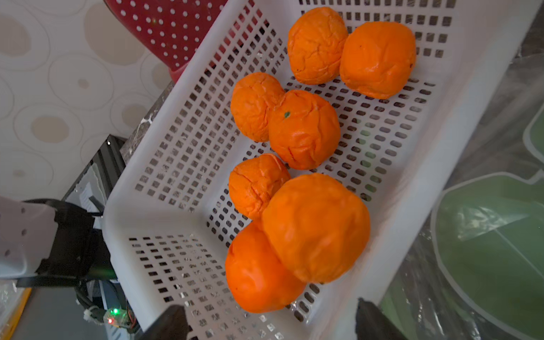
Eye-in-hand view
Between the white basket seen at (427, 176) and pixel (166, 318), the greater distance from the camera belongs to the white basket seen at (427, 176).
A straight line from the white basket seen at (427, 176) to pixel (371, 168) would be 116mm long.
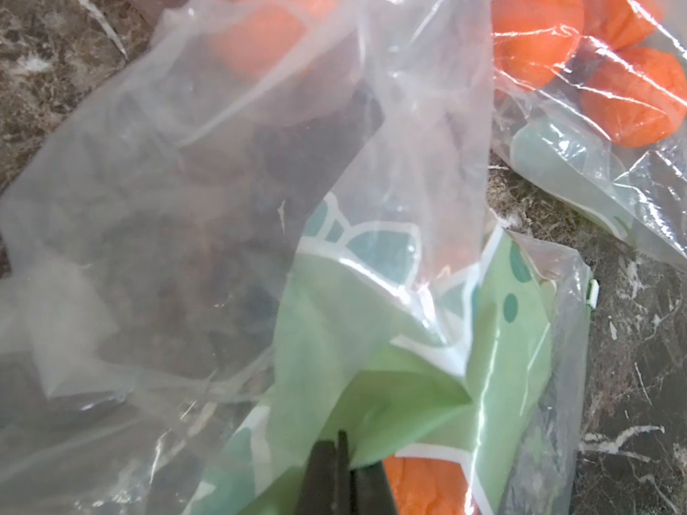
A straight line from pixel (640, 351) to pixel (656, 481) would be 75mm long.
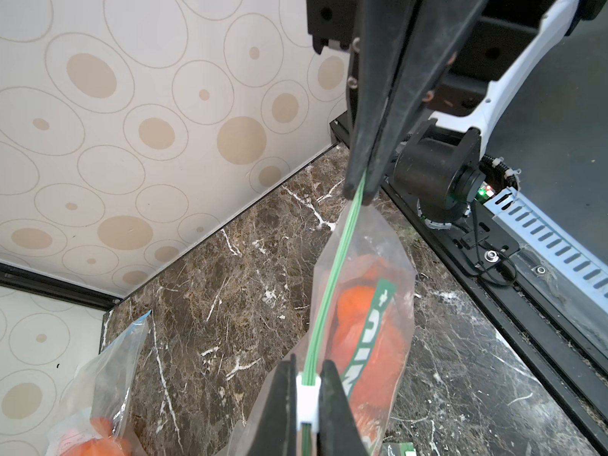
A straight line from the white slider seen at (307, 389) to pixel (515, 170) would be 433mm long.
